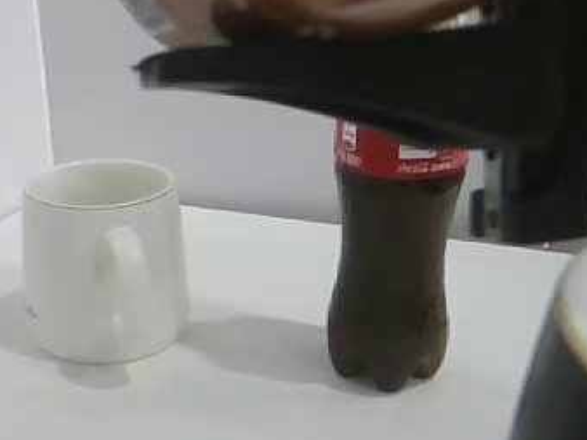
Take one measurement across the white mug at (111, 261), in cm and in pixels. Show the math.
Actual size ≈ 8.3 cm
Endpoints: (25, 266), (183, 257)
Size in pixels = √((183 − 25)² + (266 − 257)²) = 158 px
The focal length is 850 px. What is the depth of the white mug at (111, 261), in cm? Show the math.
Distance = focal length × actual size / size in pixels = 850 × 8.3 / 158 = 44.7 cm
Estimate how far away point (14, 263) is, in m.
0.570
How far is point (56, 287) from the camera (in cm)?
43.6
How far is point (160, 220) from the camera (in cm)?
44.2
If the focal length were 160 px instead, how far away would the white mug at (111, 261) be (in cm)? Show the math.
Distance = focal length × actual size / size in pixels = 160 × 8.3 / 158 = 8.4 cm
